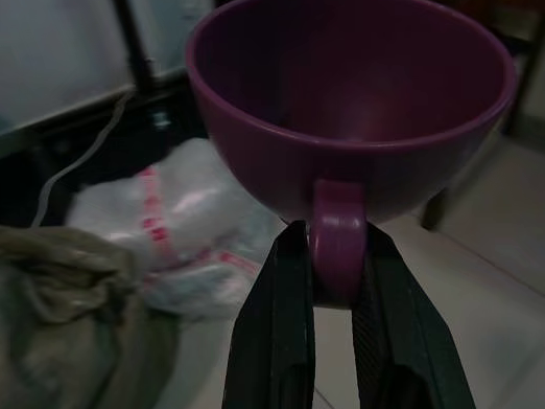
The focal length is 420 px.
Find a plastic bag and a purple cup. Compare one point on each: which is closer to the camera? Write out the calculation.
Plastic bag: pixel (199, 235), depth ≈ 97.7 cm
Purple cup: pixel (346, 99), depth ≈ 17.3 cm
Depths: 17.3 < 97.7
Closer: purple cup
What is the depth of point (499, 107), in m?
0.096
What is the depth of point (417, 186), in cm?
10.0
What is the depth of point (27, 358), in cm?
60.5
